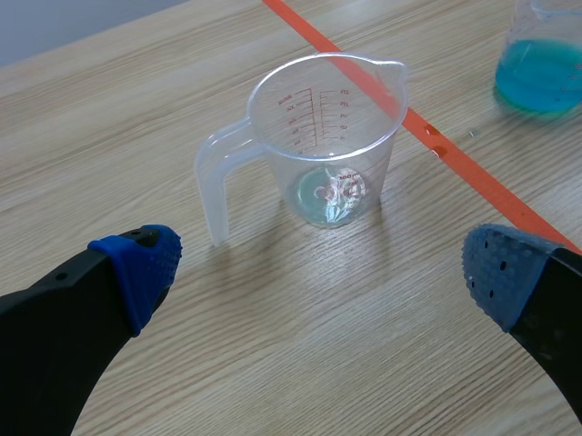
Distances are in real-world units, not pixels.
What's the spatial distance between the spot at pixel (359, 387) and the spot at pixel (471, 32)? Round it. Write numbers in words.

thirty-eight centimetres

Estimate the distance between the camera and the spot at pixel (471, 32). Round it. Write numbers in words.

thirty-eight centimetres

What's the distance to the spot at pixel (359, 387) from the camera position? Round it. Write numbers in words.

twenty-one centimetres

